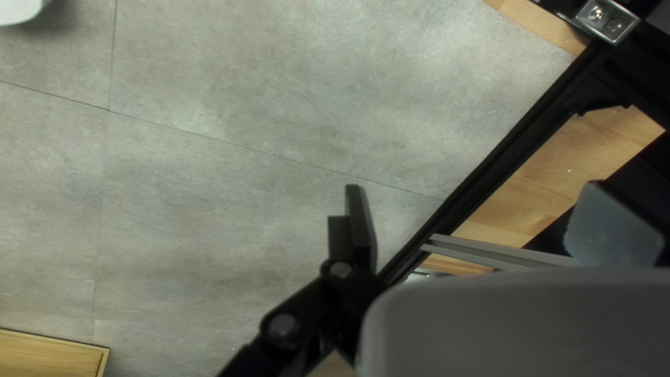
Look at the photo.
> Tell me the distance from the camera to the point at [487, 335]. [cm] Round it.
7 cm
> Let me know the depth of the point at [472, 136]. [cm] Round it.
33 cm
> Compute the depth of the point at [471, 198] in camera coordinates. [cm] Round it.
36 cm
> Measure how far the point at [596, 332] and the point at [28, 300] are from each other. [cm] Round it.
53 cm
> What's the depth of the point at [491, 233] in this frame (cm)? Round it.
44 cm
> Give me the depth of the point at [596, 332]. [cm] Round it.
7 cm
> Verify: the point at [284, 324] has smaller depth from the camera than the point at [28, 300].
yes
